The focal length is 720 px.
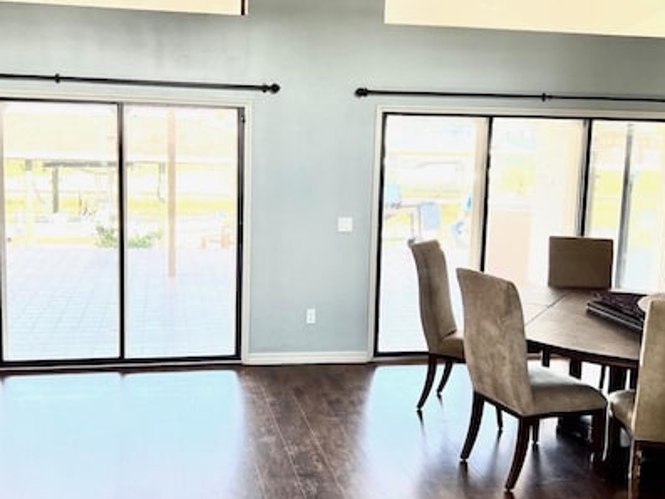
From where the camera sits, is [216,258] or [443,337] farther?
[216,258]

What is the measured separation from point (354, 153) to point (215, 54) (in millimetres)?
1226

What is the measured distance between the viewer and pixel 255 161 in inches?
204

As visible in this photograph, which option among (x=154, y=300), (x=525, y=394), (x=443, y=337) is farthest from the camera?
(x=154, y=300)

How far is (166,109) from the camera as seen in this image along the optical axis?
5.06 meters

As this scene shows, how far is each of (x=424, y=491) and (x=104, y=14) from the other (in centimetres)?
366

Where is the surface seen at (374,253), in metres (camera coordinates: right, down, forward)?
(0.32, 0.03, 5.46)

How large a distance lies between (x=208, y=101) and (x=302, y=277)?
4.77 feet

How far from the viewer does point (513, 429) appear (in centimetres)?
423

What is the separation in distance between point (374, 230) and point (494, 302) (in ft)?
6.97

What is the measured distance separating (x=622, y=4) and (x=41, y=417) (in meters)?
5.18

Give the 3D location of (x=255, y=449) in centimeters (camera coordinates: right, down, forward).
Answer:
(-41, 107, 383)

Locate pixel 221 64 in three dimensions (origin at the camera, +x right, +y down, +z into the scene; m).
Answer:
(-0.78, -1.31, 5.03)

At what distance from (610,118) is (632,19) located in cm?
81

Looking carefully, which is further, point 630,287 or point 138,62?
point 630,287

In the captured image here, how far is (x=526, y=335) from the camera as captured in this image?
11.5 ft

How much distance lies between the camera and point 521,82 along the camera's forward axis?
548 cm

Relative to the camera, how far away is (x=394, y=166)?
548cm

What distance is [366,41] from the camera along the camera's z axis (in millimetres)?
5223

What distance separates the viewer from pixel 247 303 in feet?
17.4

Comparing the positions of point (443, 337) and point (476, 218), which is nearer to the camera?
point (443, 337)

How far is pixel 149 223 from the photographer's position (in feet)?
16.9

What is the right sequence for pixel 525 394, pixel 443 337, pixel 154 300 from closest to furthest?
pixel 525 394, pixel 443 337, pixel 154 300
